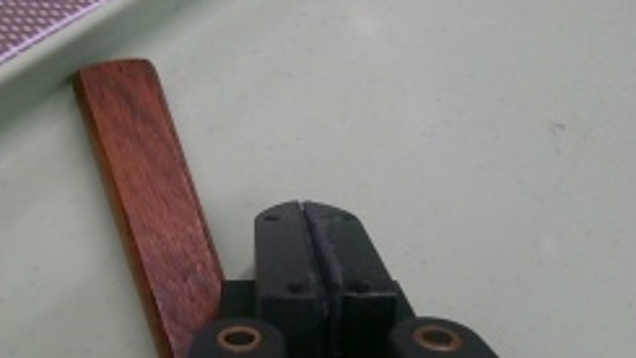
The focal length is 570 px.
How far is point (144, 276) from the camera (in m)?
0.102
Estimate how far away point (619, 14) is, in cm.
18.2
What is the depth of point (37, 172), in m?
0.107
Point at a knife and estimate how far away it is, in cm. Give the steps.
Location: (151, 211)
Opposite edges: (121, 227), (198, 203)
Apparent span = √((198 - 121)² + (227 - 203)²) = 81 px
Physical span ≈ 1.5 cm
Distance = focal length × physical span / apparent span = 570 × 1.5 / 81 = 10.6 cm
